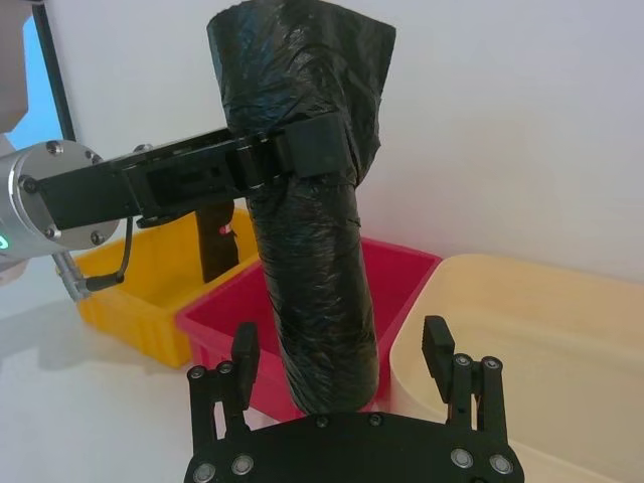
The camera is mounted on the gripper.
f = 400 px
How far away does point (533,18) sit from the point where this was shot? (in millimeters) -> 377 mm
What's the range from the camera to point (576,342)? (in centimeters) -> 41.9 cm
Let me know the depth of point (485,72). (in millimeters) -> 413 mm
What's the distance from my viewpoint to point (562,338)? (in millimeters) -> 423 mm
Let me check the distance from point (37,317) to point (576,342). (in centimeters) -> 60.3 cm
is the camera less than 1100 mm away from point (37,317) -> Yes
